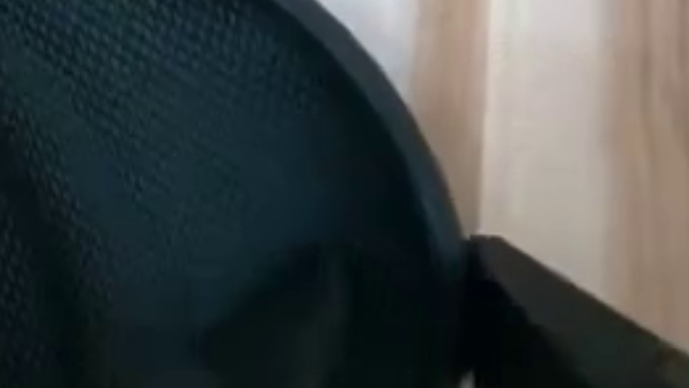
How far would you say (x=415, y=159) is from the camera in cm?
9.4

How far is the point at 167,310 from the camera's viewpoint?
0.095 metres

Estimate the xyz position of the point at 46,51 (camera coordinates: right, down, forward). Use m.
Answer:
(-0.032, -0.016, 0.091)

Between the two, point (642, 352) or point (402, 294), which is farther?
point (402, 294)

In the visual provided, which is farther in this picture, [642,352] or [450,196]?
[450,196]

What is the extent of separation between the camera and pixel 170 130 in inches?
3.68

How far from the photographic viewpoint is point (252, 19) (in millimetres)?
93

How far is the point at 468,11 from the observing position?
0.102 m

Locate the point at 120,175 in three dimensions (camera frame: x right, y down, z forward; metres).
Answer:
(-0.025, -0.002, 0.093)

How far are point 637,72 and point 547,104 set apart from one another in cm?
1.1

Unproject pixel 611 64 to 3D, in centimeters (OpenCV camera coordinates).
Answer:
(3.1, -1.5, 10.0)

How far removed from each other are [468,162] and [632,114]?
20mm

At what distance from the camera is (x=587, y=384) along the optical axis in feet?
0.231

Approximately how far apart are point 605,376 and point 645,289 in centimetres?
3.2

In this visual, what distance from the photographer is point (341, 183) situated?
0.311ft

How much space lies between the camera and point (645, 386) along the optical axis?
69mm

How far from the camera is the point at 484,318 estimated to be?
9.6 centimetres

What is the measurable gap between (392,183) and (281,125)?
0.014 m
